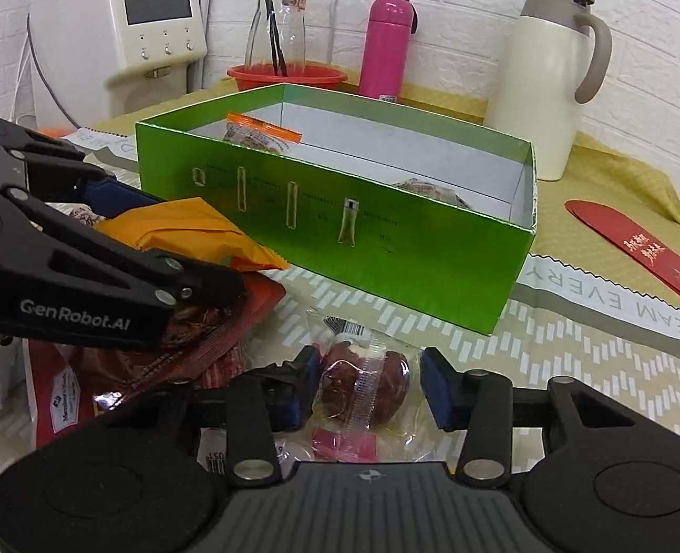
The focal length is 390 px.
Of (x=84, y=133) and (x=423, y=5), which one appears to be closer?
(x=84, y=133)

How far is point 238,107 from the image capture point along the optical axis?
1.151 feet

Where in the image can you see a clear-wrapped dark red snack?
(365, 381)

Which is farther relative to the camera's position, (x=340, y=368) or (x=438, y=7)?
(x=438, y=7)

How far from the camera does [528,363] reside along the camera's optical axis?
0.19 m

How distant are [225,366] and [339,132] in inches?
12.59

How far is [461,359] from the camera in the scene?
0.638 feet

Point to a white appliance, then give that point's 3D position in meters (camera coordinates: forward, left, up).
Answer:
(123, 28), at (0.489, 0.377, 0.407)

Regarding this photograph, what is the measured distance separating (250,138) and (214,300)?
18.3 cm

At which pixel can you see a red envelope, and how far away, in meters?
(654, 254), 0.317 meters

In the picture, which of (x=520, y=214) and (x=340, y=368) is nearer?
(x=340, y=368)

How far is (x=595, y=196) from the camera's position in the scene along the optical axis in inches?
17.08

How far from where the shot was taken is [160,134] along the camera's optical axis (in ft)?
0.79

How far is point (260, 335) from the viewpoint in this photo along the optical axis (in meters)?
0.20

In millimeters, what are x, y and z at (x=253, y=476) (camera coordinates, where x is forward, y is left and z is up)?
(56, 14, -32)

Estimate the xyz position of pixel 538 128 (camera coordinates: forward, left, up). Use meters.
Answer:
(0.419, -0.246, 0.185)

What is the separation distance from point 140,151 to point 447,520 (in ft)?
0.98

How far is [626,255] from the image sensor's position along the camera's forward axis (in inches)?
12.24

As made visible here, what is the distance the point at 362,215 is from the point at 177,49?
64.6cm

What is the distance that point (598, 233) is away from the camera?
0.34 meters
